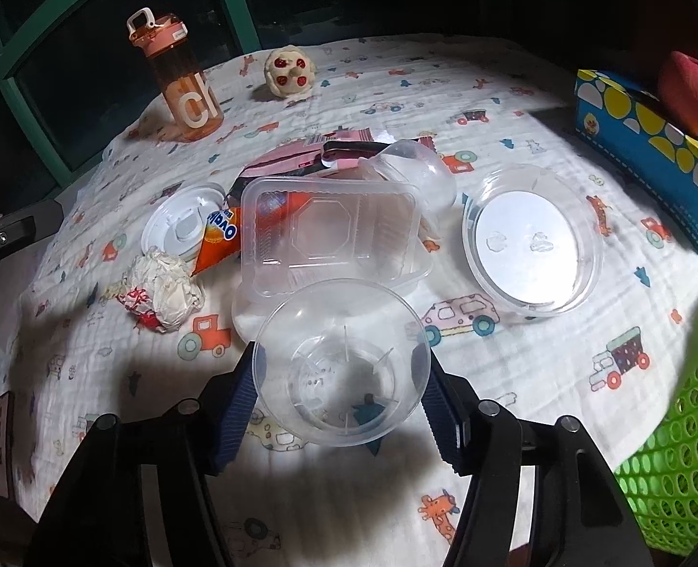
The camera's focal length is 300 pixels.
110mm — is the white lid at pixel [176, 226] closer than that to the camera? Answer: no
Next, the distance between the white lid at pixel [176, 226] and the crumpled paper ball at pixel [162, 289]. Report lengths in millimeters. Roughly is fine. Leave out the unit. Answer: 118
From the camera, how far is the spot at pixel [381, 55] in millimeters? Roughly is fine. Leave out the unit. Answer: 473
